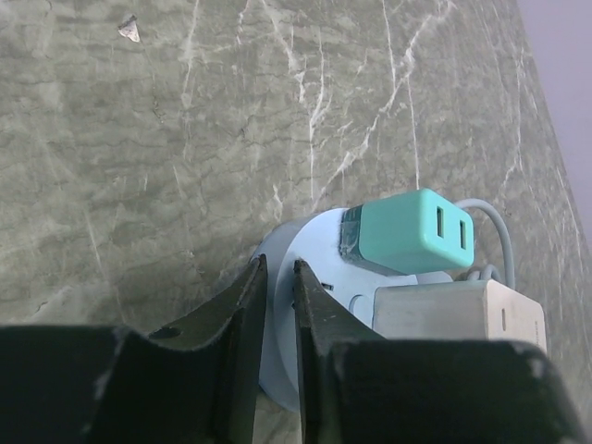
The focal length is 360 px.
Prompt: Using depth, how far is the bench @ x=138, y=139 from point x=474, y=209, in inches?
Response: approx 11.4 inches

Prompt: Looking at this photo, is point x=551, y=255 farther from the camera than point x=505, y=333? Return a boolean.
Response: True

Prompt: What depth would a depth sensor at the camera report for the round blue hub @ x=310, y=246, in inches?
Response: Estimated at 6.2 inches.

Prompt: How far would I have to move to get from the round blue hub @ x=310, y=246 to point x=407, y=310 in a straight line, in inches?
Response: approx 2.0 inches

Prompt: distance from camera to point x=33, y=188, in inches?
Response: Around 4.9 inches.

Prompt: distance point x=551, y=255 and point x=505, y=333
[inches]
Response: I get 14.5 inches.

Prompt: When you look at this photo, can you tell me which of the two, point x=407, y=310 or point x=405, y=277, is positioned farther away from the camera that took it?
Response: Point x=405, y=277 is more distant.

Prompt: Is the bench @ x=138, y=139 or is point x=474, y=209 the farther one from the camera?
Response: Point x=474, y=209 is further.

